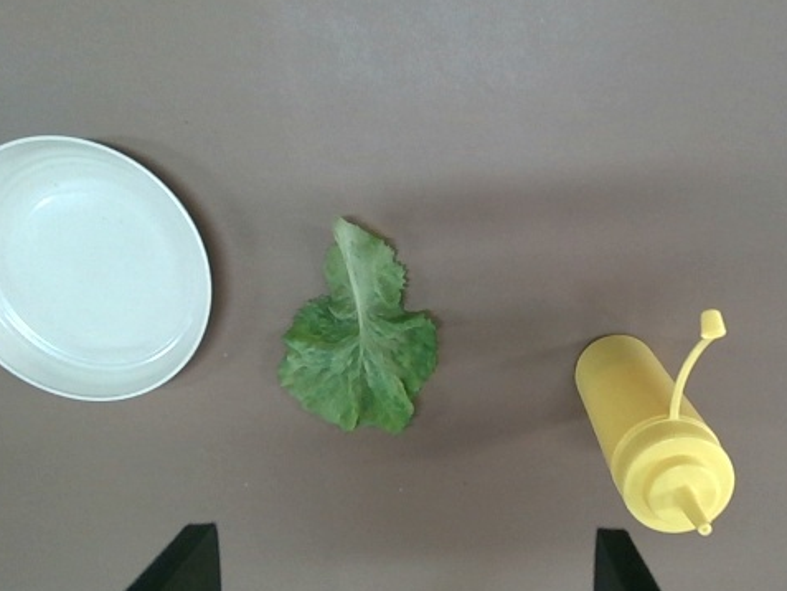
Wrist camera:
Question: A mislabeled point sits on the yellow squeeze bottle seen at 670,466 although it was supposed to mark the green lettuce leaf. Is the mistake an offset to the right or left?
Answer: right

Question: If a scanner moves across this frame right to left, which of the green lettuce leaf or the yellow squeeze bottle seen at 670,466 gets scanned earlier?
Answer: the yellow squeeze bottle

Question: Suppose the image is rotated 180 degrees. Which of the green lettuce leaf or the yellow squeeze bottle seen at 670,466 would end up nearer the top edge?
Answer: the yellow squeeze bottle

